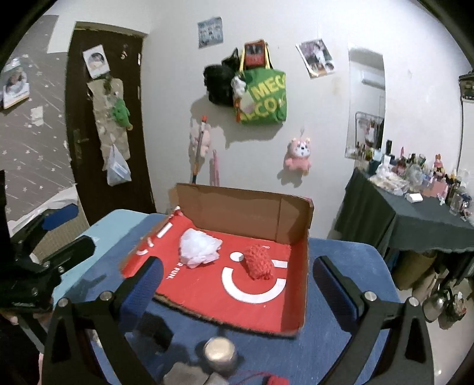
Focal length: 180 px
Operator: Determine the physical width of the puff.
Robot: 9.0 centimeters
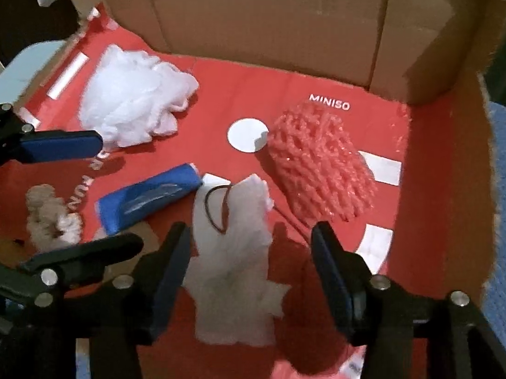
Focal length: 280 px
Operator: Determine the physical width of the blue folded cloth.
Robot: 2.2 centimeters
